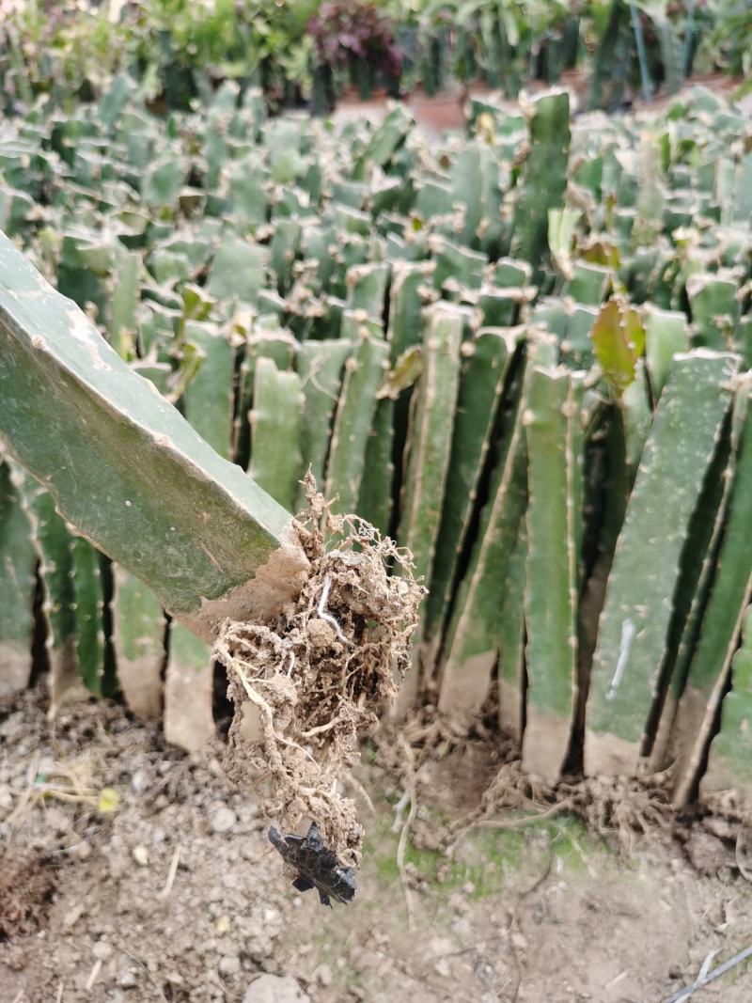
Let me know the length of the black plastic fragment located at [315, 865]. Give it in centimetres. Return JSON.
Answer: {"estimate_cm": 4.1}
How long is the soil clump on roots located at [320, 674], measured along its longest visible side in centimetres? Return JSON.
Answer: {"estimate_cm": 12.0}
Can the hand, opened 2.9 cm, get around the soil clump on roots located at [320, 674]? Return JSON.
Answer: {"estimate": false}
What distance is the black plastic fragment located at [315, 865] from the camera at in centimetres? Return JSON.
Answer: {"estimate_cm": 51.4}
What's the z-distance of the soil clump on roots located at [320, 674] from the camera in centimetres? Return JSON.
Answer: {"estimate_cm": 52.2}
